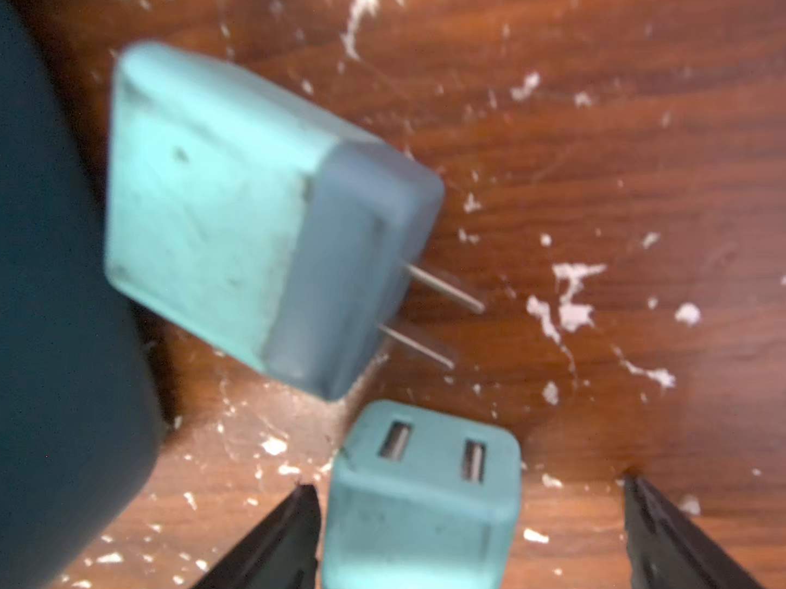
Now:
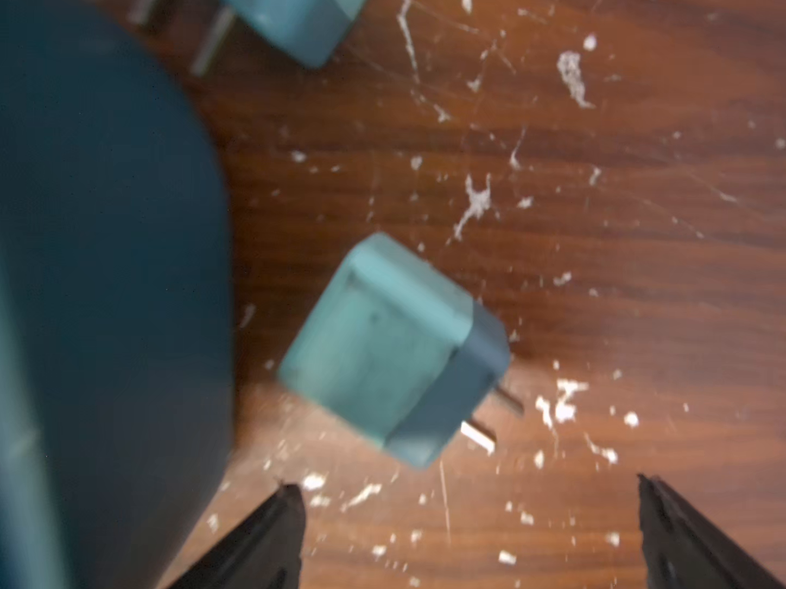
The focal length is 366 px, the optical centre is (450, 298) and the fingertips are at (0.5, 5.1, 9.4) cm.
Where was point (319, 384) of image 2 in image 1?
[153, 284]
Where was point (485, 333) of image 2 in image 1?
[365, 158]
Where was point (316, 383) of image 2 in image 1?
[147, 283]
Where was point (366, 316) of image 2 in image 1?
[169, 154]
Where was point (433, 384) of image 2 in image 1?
[296, 249]
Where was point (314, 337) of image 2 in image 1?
[120, 205]
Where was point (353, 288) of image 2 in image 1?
[136, 107]
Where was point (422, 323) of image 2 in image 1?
[243, 147]
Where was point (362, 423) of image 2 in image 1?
[224, 335]
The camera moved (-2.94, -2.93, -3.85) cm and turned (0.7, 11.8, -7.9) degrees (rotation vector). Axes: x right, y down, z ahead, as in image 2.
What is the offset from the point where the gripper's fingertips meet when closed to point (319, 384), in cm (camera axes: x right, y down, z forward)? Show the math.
In image 1: (153, 284)
Lens distortion: small
Corrected for the turn = (153, 284) rotated by (-0.7, -11.8, 7.9) degrees = (7, 230)
Parallax in x = 7 - 319 = -312 px
Pixels from centre = 7 - 450 = -443 px
Depth = (focal length × move right - pixels from centre × move ahead) / parallax = (366 × (-2.94) - (-443) × (-3.85)) / (-312) = (-1076.04 - 1705.55) / (-312) = -2781.59 / (-312) = 8.9 cm
Right of the camera = (x - centre x) × depth / focal length = (319 - 450) × 8.9 / 366 = -3.2 cm
Down from the camera = (y - centre y) × depth / focal length = (384 - 298) × 8.9 / 366 = 2.1 cm
From the fingertips = (right, down, depth) - fingertips = (-3.2, 2.1, 8.9) - (0.5, 5.1, 9.4) = (-3.7, -3.0, -0.5) cm
Would the fingertips close on that exact spot? no
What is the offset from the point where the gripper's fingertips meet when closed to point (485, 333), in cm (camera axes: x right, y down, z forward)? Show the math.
In image 1: (365, 158)
Lens distortion: small
Corrected for the turn = (365, 158) rotated by (-0.7, -11.8, 7.9) degrees = (303, 138)
Parallax in y = 138 - 333 = -195 px
Pixels from centre = 138 - 298 = -160 px
Depth = (focal length × move down - pixels from centre × move ahead) / parallax = (366 × (-2.93) - (-160) × (-3.85)) / (-195) = (-1072.38 - 616) / (-195) = -1688.38 / (-195) = 8.7 cm
Right of the camera = (x - centre x) × depth / focal length = (485 - 450) × 8.7 / 366 = 0.8 cm
Down from the camera = (y - centre y) × depth / focal length = (333 - 298) × 8.7 / 366 = 0.8 cm
From the fingertips = (right, down, depth) - fingertips = (0.8, 0.8, 8.7) - (0.5, 5.1, 9.4) = (0.3, -4.3, -0.7) cm
Would the fingertips close on that exact spot? no
